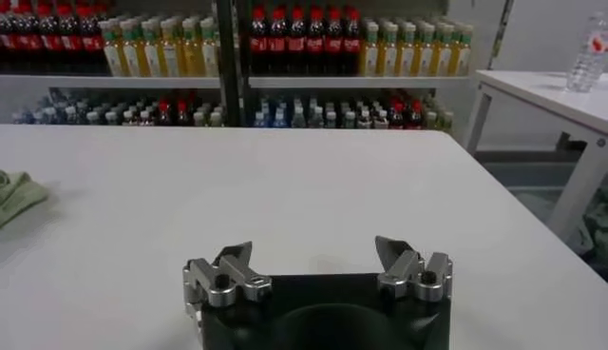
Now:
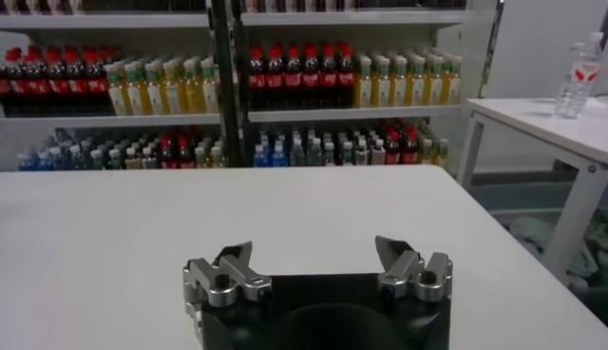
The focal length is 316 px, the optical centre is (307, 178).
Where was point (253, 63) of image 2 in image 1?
[254, 24]
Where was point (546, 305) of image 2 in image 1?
[549, 269]
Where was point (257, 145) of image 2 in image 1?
[258, 112]
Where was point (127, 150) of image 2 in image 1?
[124, 113]
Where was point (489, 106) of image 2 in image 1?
[499, 77]
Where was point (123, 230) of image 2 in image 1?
[117, 184]
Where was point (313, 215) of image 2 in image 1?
[314, 175]
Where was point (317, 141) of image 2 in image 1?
[319, 110]
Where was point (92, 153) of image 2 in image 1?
[88, 115]
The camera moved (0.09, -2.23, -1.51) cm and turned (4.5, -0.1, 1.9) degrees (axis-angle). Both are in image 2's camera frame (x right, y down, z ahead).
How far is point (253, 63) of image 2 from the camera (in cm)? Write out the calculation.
Match in image 1: (254, 24)
Lens distortion: small
Corrected for the turn = (254, 24) rotated by (-4.5, 0.1, -1.9) degrees = (252, 55)
Shift in y = 55 - 63 = -8 px, too small to triangulate
Depth by eye ~ 122.1 cm
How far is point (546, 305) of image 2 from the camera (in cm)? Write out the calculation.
Match in image 1: (549, 269)
Lens distortion: small
Corrected for the turn = (549, 269) rotated by (-4.5, 0.1, -1.9) degrees = (559, 288)
Shift in y = 288 - 305 = -17 px
Pixels from centre = 288 - 178 = 110 px
Depth = (focal length * move down - pixels from centre * move ahead) / shift = (316 * (-2.23) - 110 * (-1.51)) / (-17) = (-704.68 - (-166.1)) / (-17) = -538.58 / (-17) = 31.7 cm
